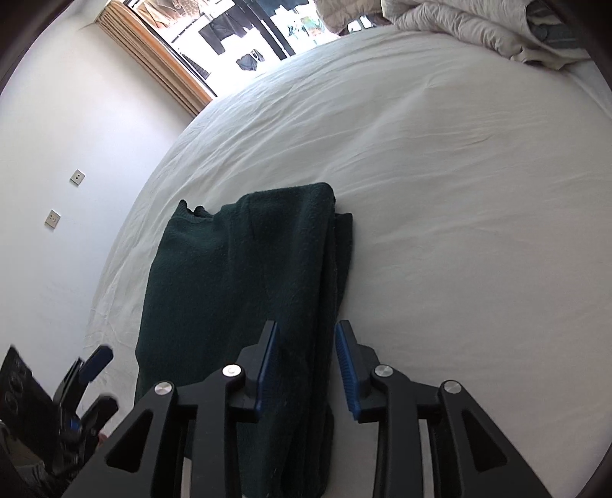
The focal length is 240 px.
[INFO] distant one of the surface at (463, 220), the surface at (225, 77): surface at (225, 77)
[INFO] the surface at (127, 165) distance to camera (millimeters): 1114
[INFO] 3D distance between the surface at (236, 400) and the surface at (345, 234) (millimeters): 142
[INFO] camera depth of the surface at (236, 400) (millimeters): 68
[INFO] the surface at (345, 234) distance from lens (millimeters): 179
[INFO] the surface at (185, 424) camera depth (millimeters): 63
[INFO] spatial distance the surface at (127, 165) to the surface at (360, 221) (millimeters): 1660
